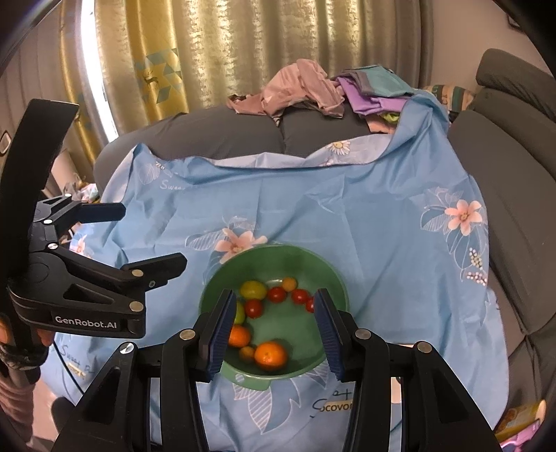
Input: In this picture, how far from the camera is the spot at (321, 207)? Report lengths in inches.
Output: Maybe 19.9 inches.
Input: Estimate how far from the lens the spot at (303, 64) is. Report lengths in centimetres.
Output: I'd estimate 48.9 centimetres.
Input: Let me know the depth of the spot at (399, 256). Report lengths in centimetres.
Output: 40.0 centimetres or so.
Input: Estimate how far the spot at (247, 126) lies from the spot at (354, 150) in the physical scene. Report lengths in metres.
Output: Somewhere around 0.329 metres.
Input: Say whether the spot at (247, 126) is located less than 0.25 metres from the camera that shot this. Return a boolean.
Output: False
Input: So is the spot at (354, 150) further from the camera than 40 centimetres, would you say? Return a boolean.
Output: True
